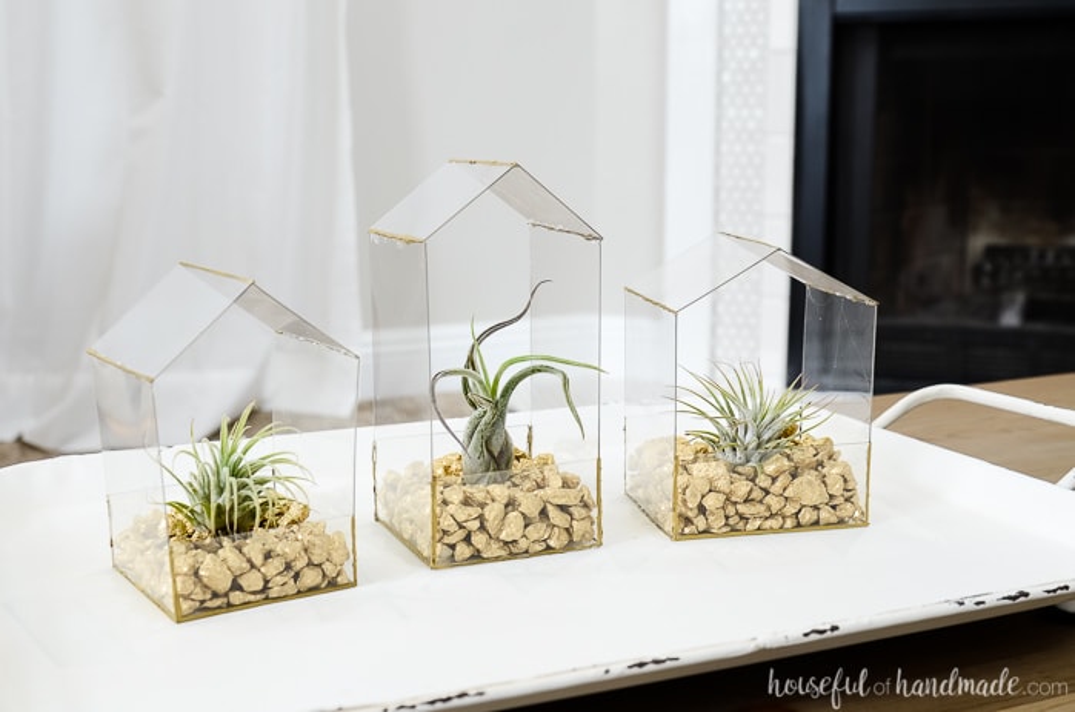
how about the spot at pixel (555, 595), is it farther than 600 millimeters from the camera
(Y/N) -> Y
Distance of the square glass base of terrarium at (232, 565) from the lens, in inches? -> 40.0
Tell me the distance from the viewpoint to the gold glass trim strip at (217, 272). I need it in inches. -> 42.7
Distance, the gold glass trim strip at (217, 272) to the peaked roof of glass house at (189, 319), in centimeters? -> 6.0
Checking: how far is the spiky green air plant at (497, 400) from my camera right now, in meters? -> 1.098
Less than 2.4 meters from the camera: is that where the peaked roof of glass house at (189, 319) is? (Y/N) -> Y
